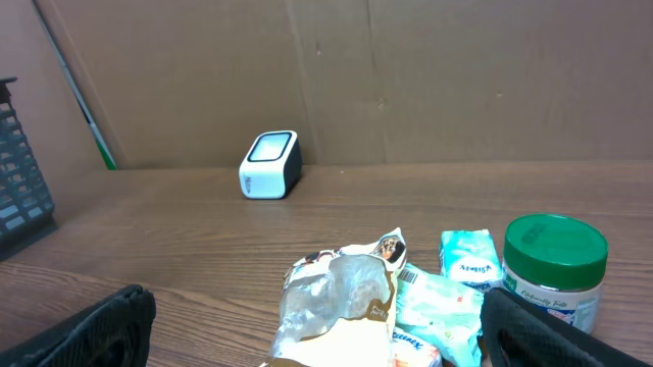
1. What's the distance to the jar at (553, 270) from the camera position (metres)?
About 0.231 m.
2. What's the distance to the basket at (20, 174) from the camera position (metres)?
About 0.574 m.
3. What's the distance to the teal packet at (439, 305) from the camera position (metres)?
About 0.288 m.
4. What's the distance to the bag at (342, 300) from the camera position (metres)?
About 0.289 m.
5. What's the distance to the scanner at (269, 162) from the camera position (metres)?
About 0.581 m.
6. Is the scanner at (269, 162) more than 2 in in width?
Yes.
